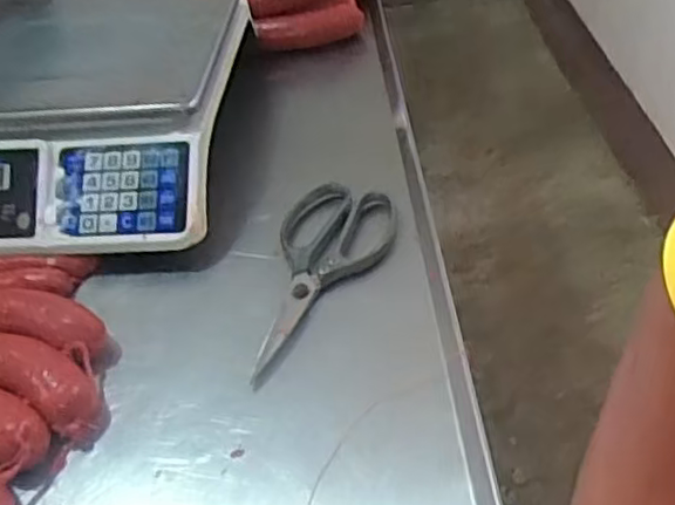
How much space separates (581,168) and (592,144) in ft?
0.265

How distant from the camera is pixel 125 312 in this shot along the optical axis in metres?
0.597

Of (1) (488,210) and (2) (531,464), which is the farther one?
(1) (488,210)

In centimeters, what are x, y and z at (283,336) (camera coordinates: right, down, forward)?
(-4.0, 6.2, 56.1)

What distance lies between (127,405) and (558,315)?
3.901ft

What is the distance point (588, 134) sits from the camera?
1.933 meters

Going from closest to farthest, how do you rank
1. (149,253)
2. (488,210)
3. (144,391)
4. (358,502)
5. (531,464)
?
(358,502), (144,391), (149,253), (531,464), (488,210)

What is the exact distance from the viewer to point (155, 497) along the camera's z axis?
0.502 meters

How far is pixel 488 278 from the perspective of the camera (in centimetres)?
169.0

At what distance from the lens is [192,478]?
50.9 cm

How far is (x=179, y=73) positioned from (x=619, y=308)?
112.6cm

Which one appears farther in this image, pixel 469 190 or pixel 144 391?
pixel 469 190

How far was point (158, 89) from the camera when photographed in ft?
2.526

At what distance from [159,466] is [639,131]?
1713 millimetres

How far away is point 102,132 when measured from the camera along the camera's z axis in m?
0.635

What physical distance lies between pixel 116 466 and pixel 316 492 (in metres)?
0.137

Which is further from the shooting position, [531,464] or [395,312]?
[531,464]

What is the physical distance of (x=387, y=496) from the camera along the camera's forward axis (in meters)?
0.482

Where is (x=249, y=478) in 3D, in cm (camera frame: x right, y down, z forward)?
(-5.8, 14.8, 50.3)

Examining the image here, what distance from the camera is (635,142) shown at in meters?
1.896

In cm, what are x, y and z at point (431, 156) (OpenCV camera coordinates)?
(24.6, -25.1, 196.0)

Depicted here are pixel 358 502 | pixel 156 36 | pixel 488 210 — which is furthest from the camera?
pixel 488 210

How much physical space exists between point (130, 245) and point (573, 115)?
63.30 inches
